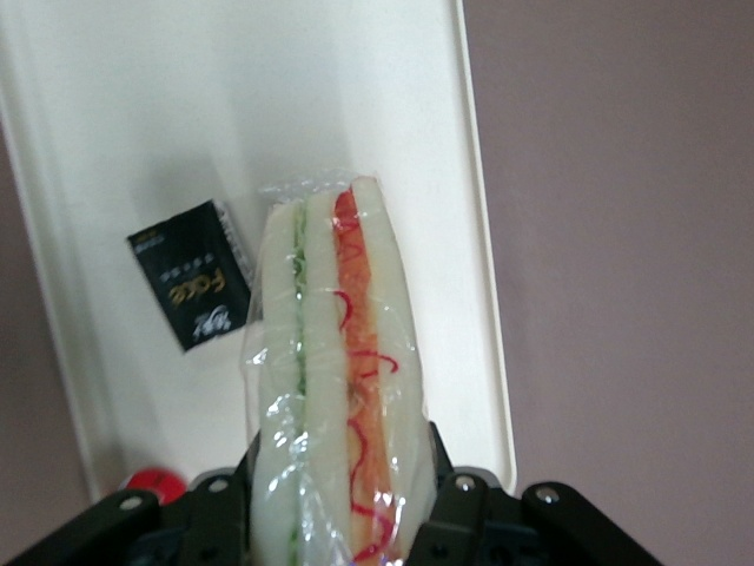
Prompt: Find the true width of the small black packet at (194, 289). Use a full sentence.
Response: The width of the small black packet at (194, 289) is 5.3 centimeters.

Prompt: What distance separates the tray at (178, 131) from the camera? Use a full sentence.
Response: Relative to the camera, the tray at (178, 131) sits at a depth of 26.9 centimeters.

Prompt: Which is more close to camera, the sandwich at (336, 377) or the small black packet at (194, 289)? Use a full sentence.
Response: The nearer to the camera, of the sandwich at (336, 377) and the small black packet at (194, 289), is the sandwich.

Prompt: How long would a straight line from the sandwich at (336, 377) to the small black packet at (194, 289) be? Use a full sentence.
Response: The sandwich at (336, 377) and the small black packet at (194, 289) sit about 15.5 centimeters from each other.

